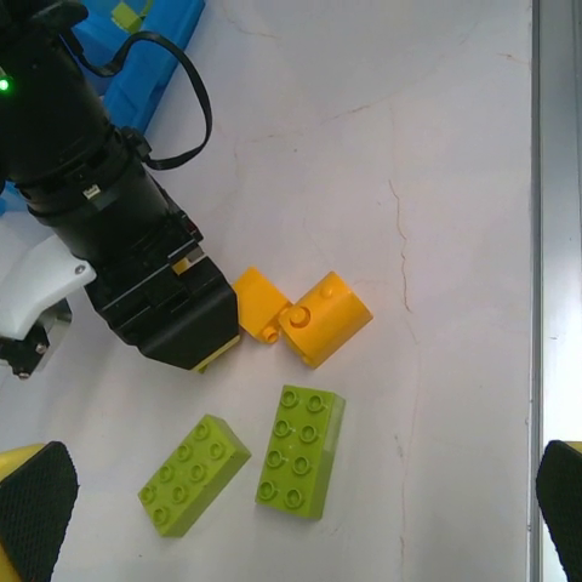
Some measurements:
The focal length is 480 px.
**What would you say the width of the green brick at <211, 455> is, in cm? Round it. Reply in plain English.**
It's about 3 centimeters across.

**How long is the green brick at <211, 455> in reality, in cm? Round it. Reply in plain English.**
Looks like 7 centimeters.

**Range to the green brick at <211, 455>, in cm? Round it. Reply in plain English.**
I'd estimate 27 centimeters.

